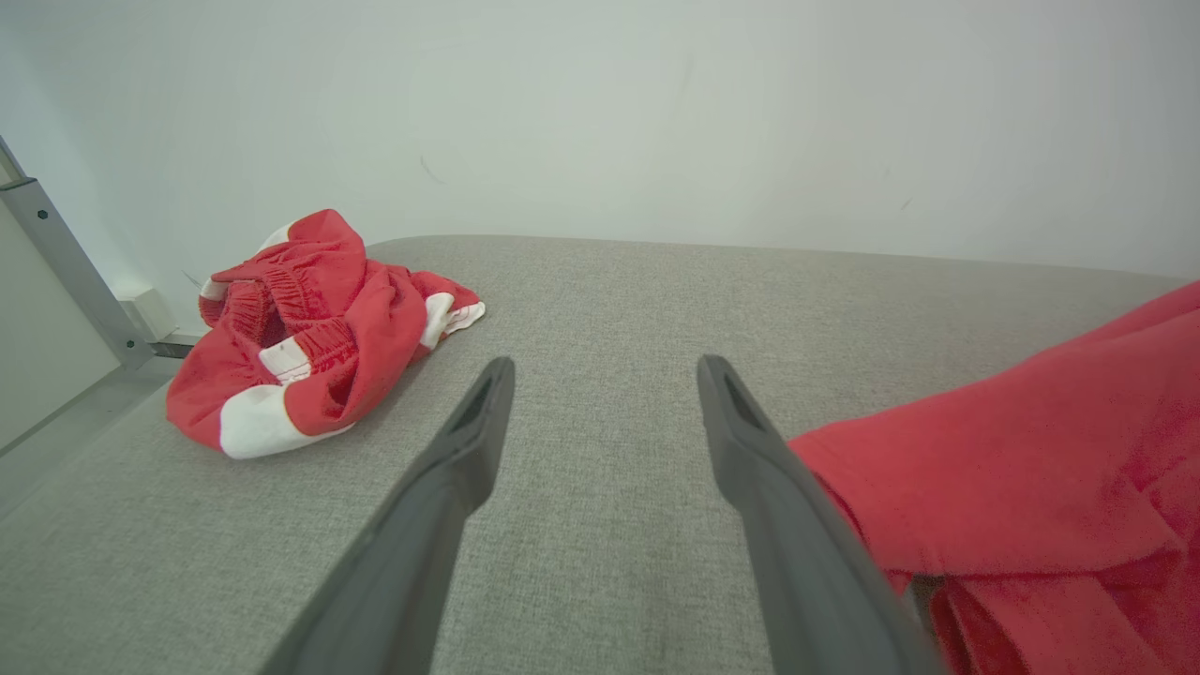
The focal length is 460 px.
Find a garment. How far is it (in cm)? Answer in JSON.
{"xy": [331, 354], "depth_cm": 21.8}
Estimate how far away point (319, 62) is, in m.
0.530
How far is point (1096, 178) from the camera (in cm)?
47.2
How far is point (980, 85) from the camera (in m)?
0.447
